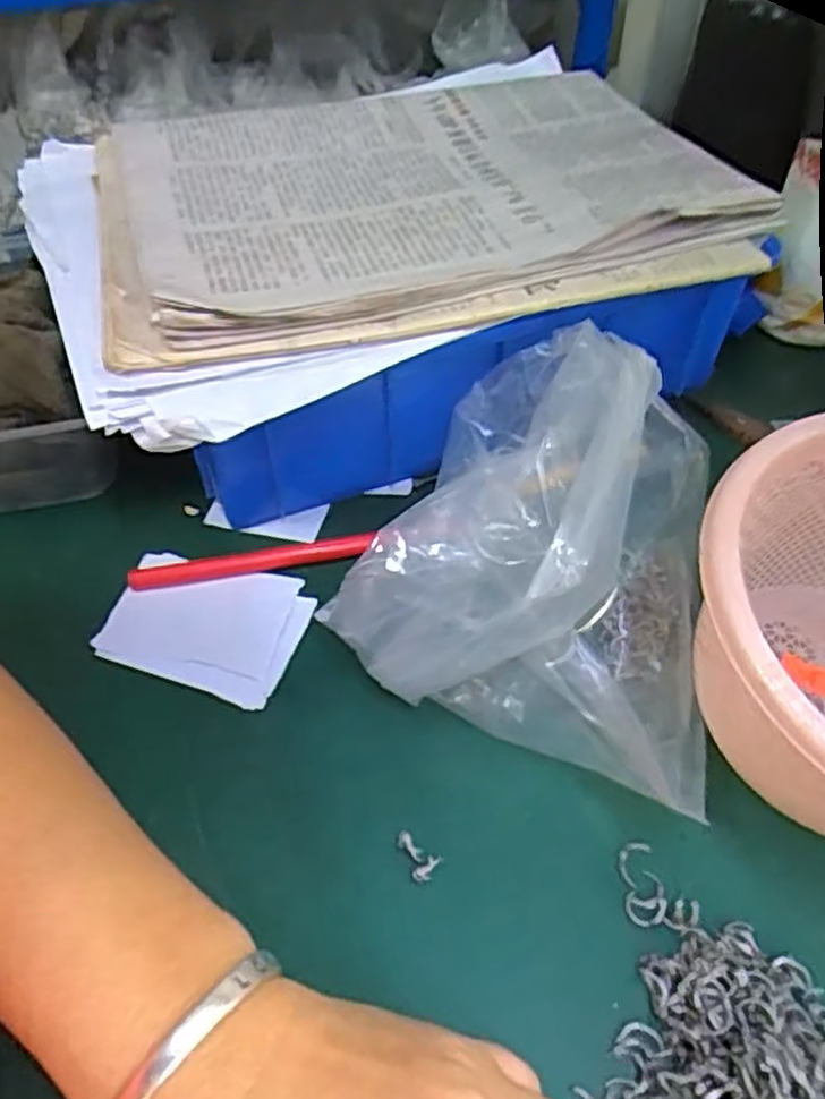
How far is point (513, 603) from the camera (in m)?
0.276
